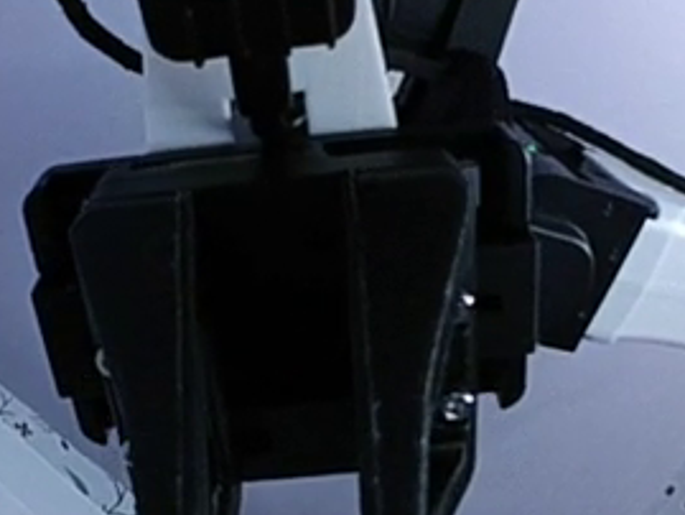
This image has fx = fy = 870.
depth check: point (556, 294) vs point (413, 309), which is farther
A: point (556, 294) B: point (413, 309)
A
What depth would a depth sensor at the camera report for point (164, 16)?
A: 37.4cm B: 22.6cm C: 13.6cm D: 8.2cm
C
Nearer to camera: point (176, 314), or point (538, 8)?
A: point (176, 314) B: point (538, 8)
A
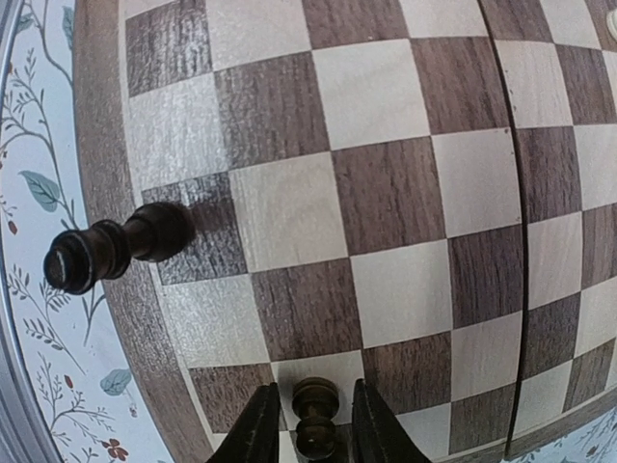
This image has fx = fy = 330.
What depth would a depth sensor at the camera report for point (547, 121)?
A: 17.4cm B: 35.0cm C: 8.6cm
C
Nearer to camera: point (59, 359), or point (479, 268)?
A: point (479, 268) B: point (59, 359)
A
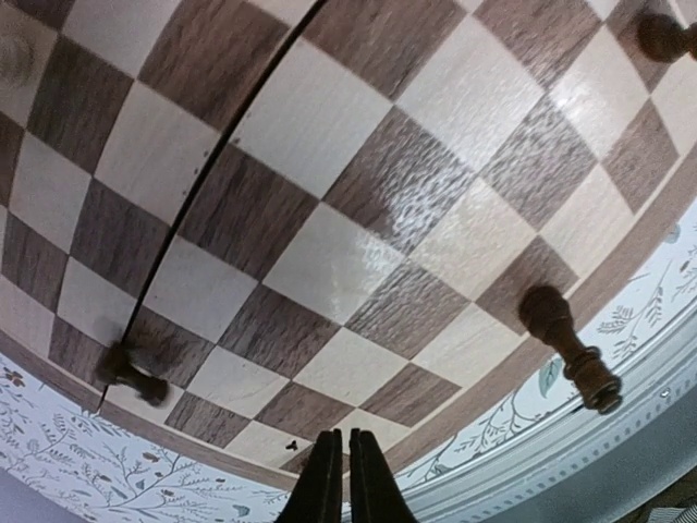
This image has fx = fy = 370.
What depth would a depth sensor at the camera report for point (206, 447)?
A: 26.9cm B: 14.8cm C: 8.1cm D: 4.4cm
B
